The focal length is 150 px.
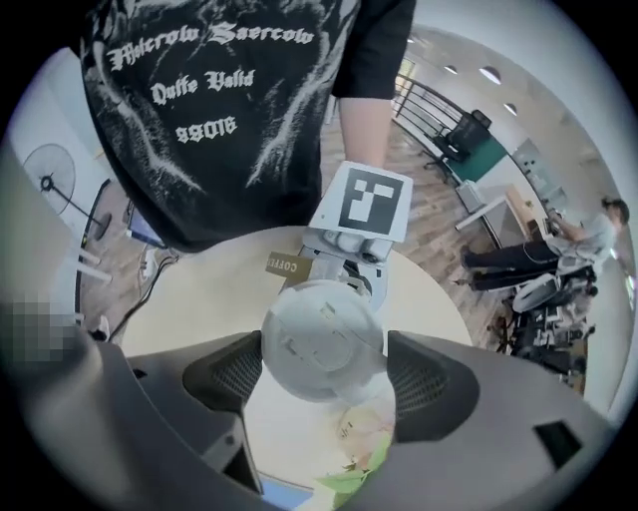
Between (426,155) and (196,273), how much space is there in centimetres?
335.2

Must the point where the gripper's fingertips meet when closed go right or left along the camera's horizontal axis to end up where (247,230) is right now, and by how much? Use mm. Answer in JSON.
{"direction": "left", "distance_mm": 153}

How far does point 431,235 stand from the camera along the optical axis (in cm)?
141.4

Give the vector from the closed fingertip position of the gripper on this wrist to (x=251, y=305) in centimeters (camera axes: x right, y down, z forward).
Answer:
(-12.9, 3.9, 16.1)

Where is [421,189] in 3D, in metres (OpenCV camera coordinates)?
(1.283, -0.896, 1.656)

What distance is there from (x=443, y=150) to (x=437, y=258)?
5.475 ft

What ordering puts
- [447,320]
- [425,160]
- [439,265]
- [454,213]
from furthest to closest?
[425,160] > [454,213] > [439,265] > [447,320]

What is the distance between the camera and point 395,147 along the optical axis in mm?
1942

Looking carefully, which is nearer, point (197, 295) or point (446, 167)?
point (197, 295)

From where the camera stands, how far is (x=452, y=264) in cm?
133.2

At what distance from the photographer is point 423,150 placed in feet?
6.97

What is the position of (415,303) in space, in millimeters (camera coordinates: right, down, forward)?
(220, 109, 317)

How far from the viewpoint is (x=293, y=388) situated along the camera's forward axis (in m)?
0.07

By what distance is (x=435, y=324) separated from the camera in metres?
0.31

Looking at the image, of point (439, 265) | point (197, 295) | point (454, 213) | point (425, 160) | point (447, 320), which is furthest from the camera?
point (425, 160)

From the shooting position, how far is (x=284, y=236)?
32.4cm

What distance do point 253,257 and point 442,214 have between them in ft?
7.06

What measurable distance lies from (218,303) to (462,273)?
6.750 feet

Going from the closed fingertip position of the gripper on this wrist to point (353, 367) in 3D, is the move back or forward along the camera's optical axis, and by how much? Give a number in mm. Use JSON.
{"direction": "back", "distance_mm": 33}

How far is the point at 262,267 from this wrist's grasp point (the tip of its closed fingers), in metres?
0.22

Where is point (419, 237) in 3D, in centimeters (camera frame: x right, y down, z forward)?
(98.4, -21.3, 137.5)

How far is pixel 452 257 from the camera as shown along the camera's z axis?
1.36 metres

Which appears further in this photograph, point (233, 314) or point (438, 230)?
point (438, 230)

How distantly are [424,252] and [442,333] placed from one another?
1.26 metres

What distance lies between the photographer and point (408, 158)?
188.7cm

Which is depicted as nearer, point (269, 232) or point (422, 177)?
point (269, 232)

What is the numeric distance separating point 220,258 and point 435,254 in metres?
1.73
